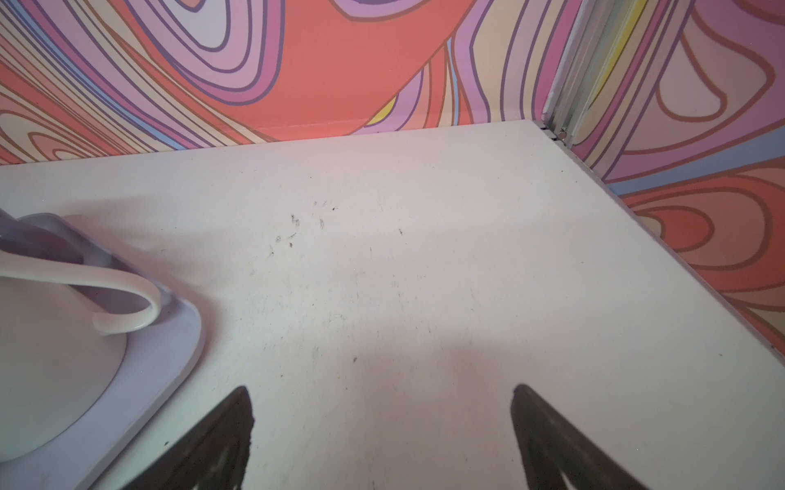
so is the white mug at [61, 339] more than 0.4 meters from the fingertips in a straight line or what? No.
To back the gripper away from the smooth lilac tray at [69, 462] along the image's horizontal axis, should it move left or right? Right.
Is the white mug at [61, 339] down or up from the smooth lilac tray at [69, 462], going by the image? Up.
